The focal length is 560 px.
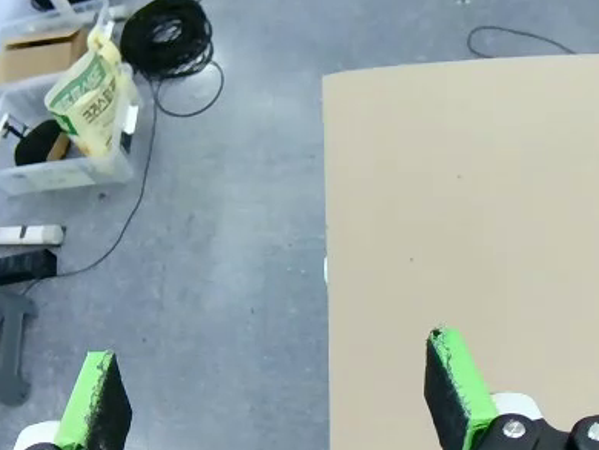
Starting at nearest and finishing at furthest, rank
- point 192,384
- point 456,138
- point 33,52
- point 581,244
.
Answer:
point 581,244, point 456,138, point 192,384, point 33,52

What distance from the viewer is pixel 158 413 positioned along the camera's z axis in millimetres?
1389

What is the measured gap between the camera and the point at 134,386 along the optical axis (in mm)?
1434

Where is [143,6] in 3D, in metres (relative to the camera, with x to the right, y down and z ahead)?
(-0.622, -0.865, 2.039)

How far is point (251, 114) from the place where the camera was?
5.626ft

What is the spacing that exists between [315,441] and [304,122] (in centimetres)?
91.8

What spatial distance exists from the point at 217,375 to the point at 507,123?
1.09 meters

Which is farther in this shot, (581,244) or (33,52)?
(33,52)

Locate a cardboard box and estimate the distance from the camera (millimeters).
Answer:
[37, 54], 1827 millimeters

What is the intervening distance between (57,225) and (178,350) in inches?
24.76

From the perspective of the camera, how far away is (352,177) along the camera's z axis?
0.54 m

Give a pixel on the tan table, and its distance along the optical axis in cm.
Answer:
(578, 257), 46.4 cm

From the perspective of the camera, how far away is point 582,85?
1.761 feet

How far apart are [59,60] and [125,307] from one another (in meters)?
0.92

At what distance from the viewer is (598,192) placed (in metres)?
0.48

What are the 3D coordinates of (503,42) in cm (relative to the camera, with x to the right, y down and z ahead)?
(65.8, -58.5, 164.5)

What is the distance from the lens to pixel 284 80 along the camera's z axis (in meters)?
1.74

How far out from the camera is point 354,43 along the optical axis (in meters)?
1.75

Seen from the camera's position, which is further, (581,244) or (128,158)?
(128,158)
